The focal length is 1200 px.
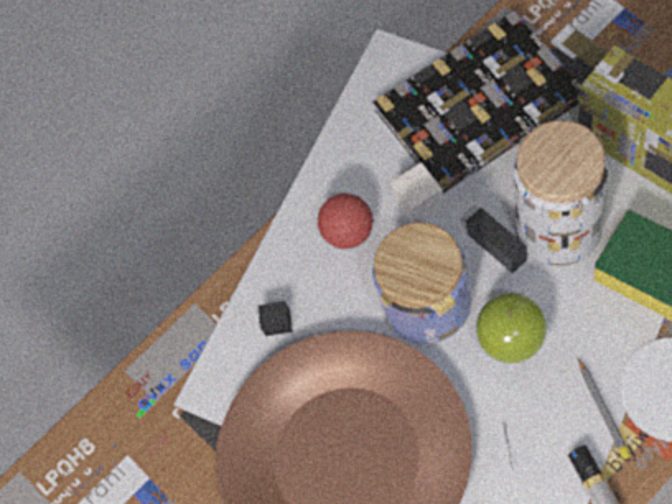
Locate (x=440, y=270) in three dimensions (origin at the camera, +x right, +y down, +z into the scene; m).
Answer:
(0.095, 0.017, 1.093)

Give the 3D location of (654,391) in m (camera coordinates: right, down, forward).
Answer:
(0.302, 0.131, 1.115)

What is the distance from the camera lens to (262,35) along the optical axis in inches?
96.38

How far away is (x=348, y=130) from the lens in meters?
1.293

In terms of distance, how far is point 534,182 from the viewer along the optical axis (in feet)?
3.501

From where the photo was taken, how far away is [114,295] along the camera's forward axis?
225.8cm

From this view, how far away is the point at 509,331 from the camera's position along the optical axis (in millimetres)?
1104

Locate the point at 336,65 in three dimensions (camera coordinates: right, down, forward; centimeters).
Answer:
(0.3, -36.5, 239.1)

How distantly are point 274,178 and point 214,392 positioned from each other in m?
1.148

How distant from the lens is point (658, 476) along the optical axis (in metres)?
1.085

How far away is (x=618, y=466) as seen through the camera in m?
1.095

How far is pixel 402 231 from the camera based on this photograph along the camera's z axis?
1115mm

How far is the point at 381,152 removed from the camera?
1.275m

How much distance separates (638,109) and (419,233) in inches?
9.62
